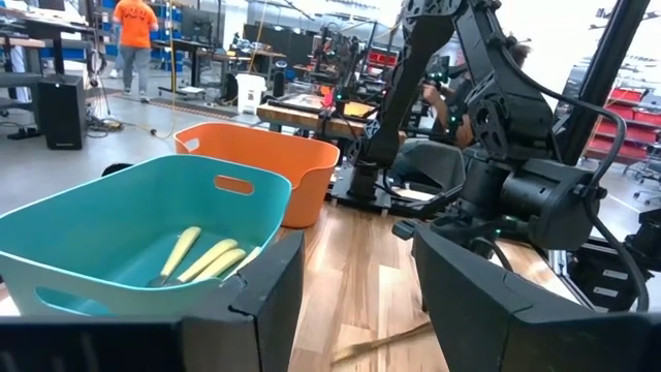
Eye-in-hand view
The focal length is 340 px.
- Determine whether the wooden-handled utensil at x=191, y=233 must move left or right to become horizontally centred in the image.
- Right
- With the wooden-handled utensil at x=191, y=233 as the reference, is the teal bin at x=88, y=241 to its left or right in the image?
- Left
